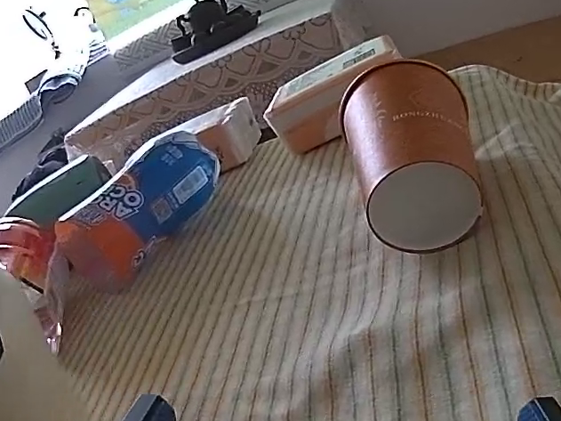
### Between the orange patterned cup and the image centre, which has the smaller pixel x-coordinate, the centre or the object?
the centre

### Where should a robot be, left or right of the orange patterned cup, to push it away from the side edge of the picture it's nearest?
right

